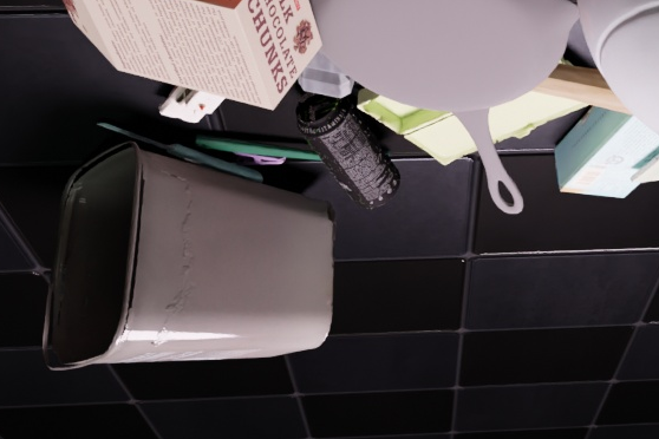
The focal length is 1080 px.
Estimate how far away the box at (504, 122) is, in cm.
98.4
